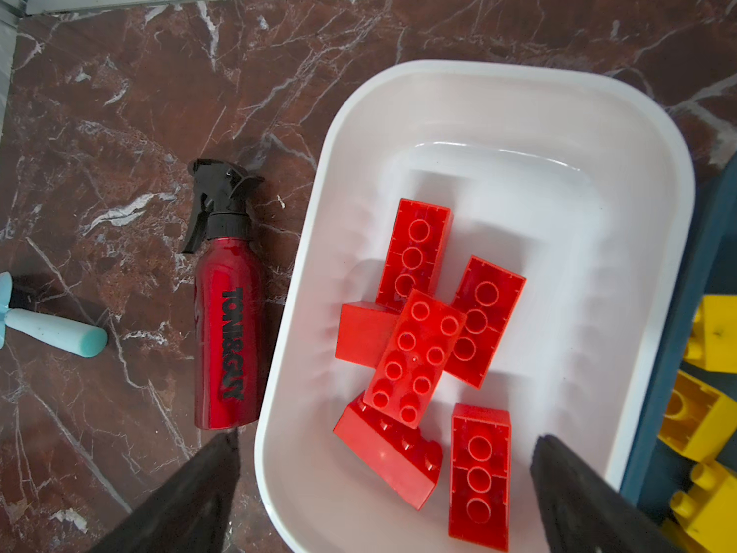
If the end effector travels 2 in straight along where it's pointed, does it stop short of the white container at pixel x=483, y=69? yes
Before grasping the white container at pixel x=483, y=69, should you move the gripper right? yes
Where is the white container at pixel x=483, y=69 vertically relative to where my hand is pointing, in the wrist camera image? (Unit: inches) up by 3.6 in
